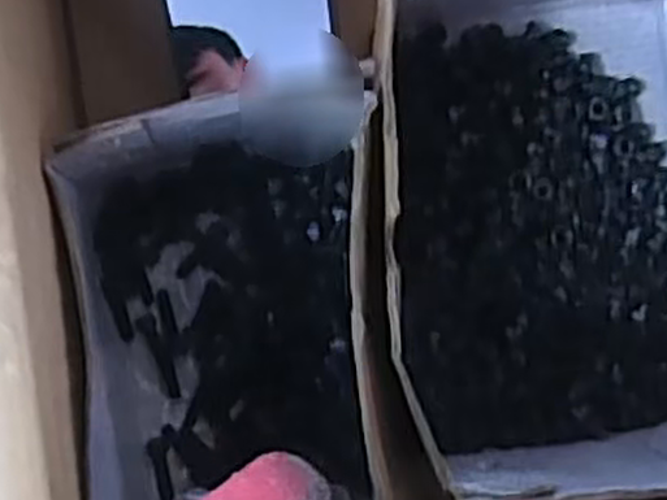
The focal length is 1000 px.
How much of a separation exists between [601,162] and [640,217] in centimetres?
3.1

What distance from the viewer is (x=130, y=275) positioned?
0.452 metres

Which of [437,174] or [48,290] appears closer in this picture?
[48,290]

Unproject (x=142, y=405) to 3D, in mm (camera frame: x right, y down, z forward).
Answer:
(-87, 71, 449)

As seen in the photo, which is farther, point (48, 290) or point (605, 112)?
point (605, 112)

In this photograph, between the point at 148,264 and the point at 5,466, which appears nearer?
the point at 5,466

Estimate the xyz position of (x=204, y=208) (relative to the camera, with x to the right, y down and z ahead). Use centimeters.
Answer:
(-5.9, -1.9, 45.4)

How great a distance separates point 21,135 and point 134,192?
0.366 ft

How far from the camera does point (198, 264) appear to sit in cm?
45.9

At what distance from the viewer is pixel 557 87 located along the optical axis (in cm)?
45.1

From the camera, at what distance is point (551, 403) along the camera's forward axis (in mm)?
450

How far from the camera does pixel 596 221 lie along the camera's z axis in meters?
0.460

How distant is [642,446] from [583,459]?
30 mm

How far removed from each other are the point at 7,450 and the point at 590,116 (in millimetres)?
287

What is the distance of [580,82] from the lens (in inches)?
17.92

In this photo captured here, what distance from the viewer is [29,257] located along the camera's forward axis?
33.7cm

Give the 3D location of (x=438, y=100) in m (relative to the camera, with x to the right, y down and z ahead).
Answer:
(0.045, -0.065, 0.439)

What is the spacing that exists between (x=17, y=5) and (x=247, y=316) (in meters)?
0.174

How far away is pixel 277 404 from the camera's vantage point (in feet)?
1.495

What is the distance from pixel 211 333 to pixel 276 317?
0.104 feet

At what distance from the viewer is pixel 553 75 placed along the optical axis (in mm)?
454
